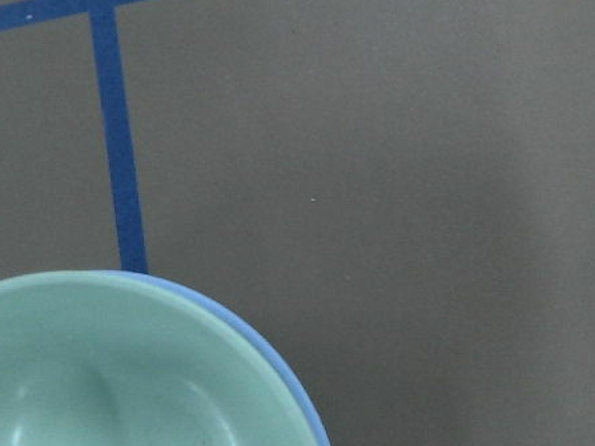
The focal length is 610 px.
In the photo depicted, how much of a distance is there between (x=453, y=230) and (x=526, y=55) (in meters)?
0.067

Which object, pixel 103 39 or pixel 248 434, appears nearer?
pixel 248 434

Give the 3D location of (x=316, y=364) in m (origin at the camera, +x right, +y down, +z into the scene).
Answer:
(0.007, 0.050, 0.216)

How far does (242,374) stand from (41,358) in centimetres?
6.5

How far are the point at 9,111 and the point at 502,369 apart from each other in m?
0.204

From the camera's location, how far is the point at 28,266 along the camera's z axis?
0.754ft

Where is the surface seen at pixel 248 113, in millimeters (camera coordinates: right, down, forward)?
(-18, -40, 225)

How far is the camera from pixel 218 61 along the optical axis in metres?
0.227

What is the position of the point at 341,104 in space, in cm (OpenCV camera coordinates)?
(1.6, -4.3, 22.1)

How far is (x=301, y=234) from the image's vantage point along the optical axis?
0.220 m

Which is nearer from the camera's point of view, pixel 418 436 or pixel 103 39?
pixel 418 436

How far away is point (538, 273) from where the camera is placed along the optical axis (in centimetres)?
21.0

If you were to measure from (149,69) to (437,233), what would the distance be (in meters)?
0.122

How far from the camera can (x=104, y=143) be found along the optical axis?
23.0 centimetres

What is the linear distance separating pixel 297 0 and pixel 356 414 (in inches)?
5.91

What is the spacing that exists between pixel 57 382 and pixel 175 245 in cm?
6.0

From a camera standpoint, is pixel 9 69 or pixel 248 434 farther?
pixel 9 69

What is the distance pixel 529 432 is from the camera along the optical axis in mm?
207

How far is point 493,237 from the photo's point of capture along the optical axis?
212mm

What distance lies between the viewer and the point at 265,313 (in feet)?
0.719

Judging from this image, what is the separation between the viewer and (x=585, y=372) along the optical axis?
0.676 feet
